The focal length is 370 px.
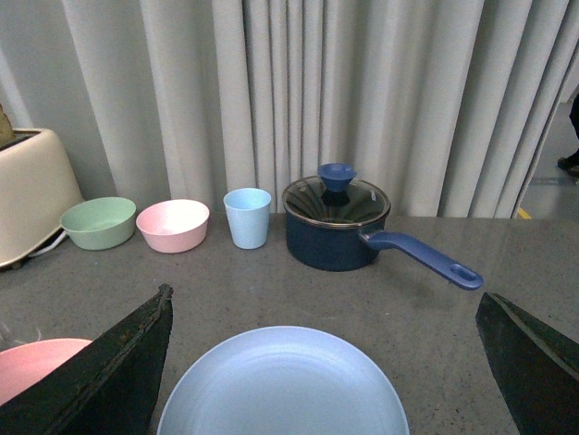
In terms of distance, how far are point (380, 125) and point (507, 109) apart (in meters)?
0.206

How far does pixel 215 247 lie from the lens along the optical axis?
0.613 metres

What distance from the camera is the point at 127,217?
616 millimetres

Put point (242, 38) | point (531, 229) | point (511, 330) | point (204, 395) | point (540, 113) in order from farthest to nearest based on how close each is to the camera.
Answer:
point (531, 229)
point (540, 113)
point (242, 38)
point (204, 395)
point (511, 330)

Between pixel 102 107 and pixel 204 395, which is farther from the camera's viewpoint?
pixel 102 107

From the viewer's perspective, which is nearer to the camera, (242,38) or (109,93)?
(242,38)

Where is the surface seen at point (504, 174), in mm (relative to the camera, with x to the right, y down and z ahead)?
(387, -78, 657)

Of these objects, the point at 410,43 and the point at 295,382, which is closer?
the point at 295,382

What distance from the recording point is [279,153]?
64.2 cm

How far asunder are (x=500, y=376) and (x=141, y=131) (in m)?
0.698

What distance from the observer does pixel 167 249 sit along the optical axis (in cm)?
58.7

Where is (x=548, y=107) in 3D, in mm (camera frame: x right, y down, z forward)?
(413, -175, 582)

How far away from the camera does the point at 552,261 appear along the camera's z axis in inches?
23.05

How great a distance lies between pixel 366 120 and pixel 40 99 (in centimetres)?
56.0

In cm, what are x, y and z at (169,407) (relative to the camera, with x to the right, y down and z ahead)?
(-11.1, 17.6, 33.7)

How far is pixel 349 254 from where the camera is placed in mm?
541

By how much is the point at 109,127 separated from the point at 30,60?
0.500 feet

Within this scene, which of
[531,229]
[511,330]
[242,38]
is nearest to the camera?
[511,330]

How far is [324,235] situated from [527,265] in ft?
1.109

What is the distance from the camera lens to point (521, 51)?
55.4 centimetres

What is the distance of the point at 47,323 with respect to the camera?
466 mm

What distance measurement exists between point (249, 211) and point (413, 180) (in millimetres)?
329

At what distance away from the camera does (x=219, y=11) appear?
52.8cm
